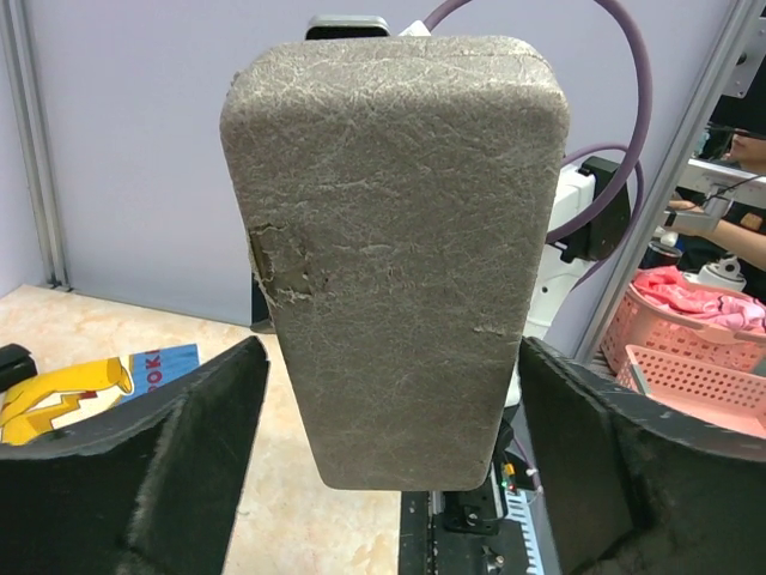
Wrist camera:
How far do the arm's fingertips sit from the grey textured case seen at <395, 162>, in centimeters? approx 7.7 centimeters
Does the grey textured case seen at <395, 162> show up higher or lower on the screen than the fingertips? higher
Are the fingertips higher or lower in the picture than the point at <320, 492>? higher
